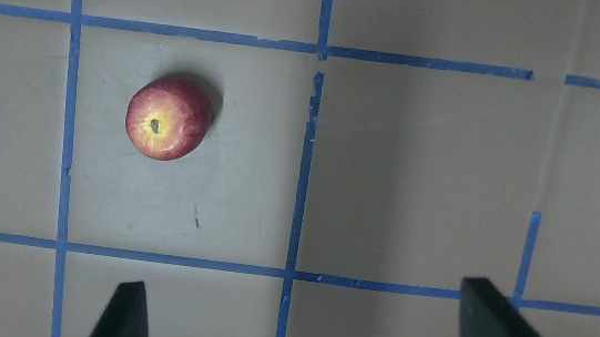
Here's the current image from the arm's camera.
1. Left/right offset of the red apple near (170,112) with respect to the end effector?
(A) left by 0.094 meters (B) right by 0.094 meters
(A)
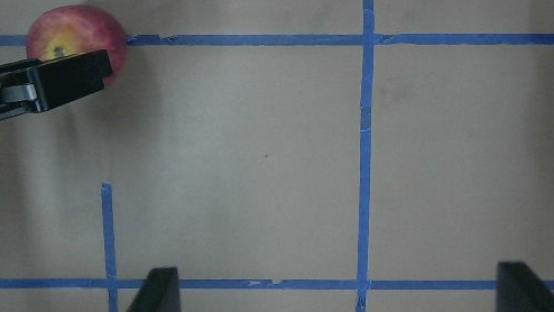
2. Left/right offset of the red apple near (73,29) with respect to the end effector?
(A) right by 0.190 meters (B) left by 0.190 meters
(B)
